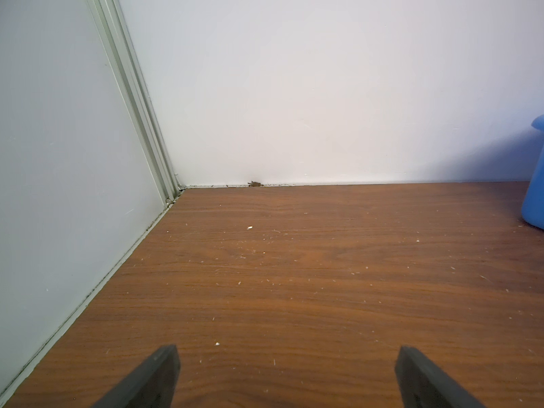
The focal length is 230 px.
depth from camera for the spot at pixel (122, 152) about 40.2 cm
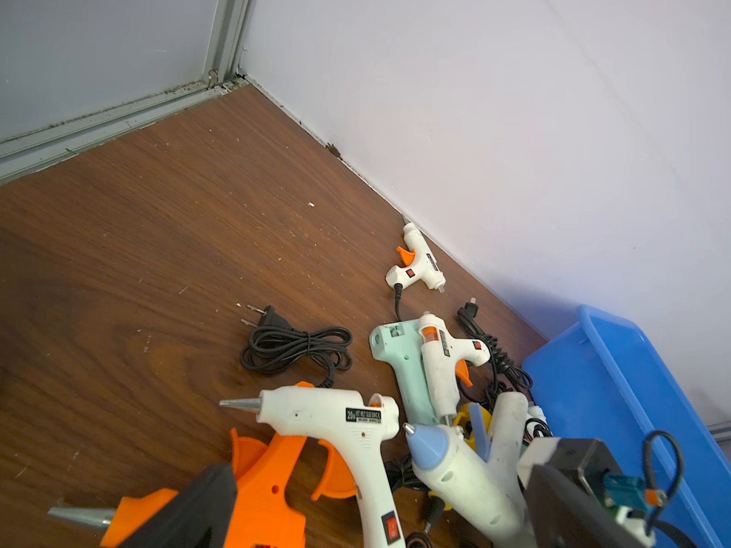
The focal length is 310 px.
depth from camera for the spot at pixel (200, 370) about 22.2 cm
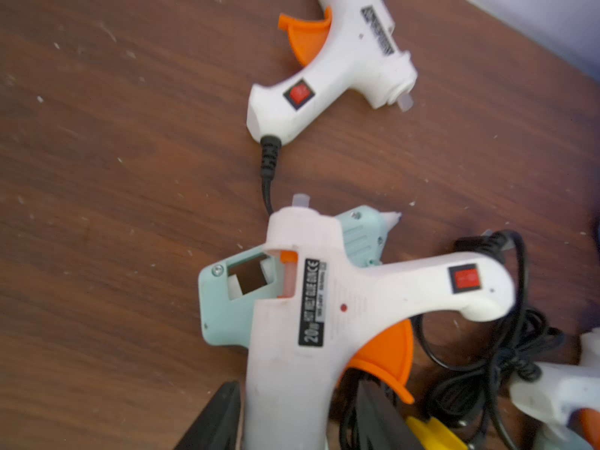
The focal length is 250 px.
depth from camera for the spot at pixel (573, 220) about 20.8 cm
